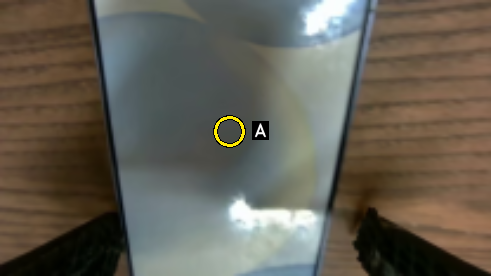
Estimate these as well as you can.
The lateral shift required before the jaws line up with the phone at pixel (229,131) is 0.4 cm to the left.
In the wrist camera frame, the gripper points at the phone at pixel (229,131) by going up.
